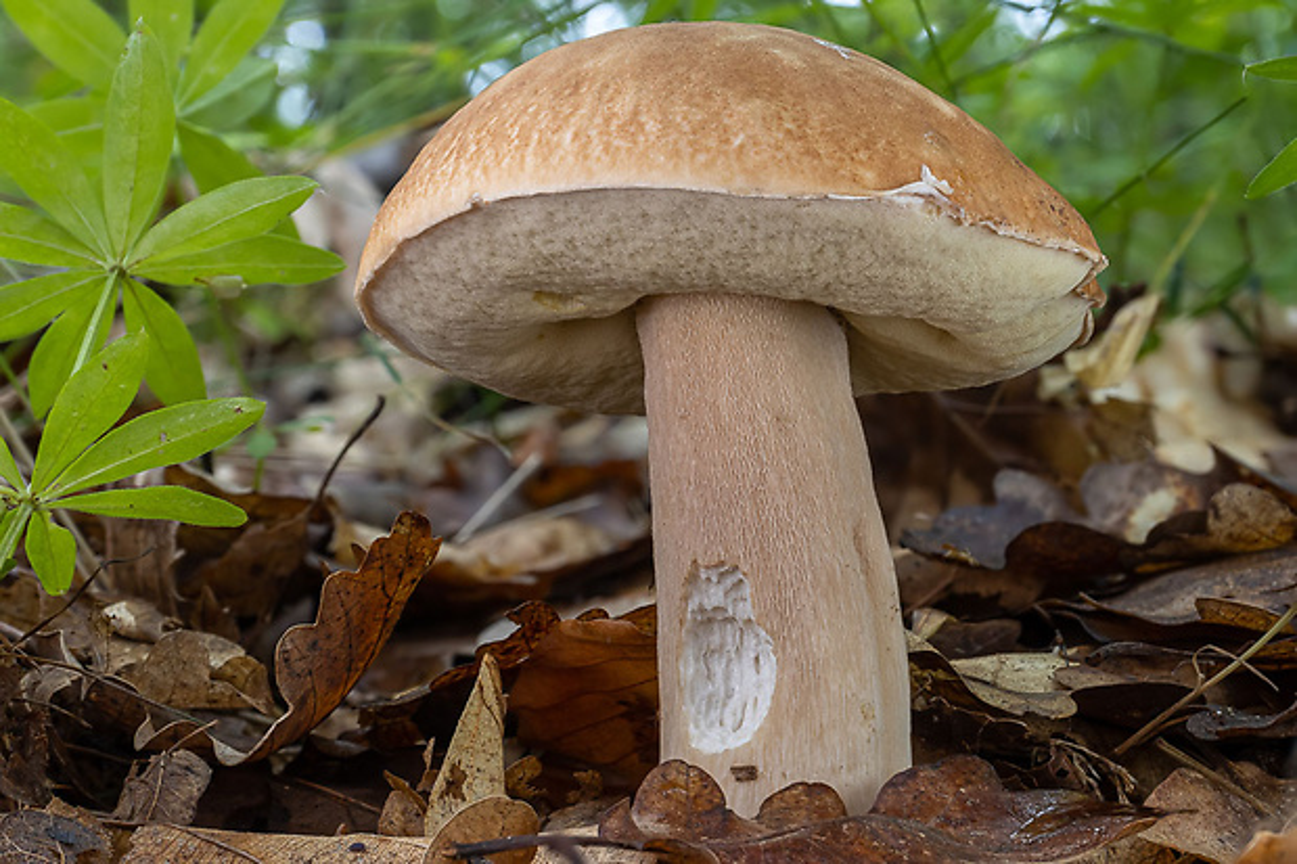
How long is the green leaf near (137, 141) please in cm? Number only. 3.8
Before I go further, how long is the thick mushroom stalk in cm? Number only. 7.6
How far does the mushroom near (739, 337) lie from the point of view of this shot in cm? Number only. 23.1
Edge to edge, how wide is the mushroom near (739, 337) in cm? Number only. 11.9
